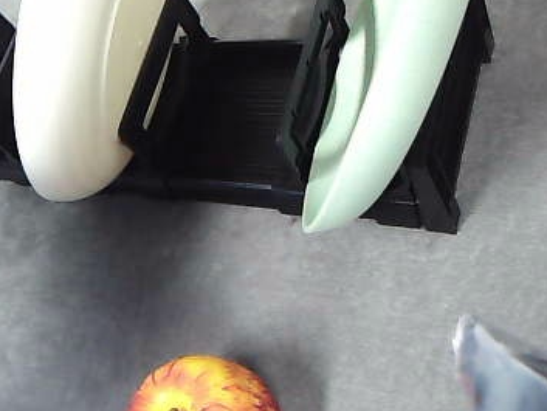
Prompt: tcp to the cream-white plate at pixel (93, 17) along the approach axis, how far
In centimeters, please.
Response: 21.6 cm.

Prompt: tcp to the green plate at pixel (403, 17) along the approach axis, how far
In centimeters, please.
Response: 12.0 cm.

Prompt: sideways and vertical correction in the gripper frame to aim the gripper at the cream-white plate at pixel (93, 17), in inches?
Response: 2.3 in to the left, then 1.4 in up.

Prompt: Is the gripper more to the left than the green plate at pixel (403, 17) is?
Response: Yes.

